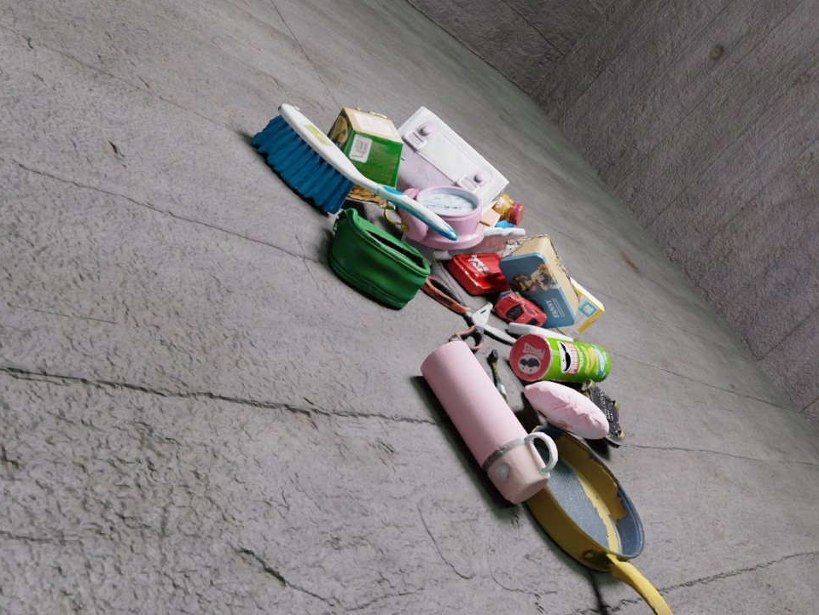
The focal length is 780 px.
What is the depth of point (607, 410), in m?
1.222
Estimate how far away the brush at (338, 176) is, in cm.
107.0
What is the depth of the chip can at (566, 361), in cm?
126.1
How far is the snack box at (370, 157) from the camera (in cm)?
115.7
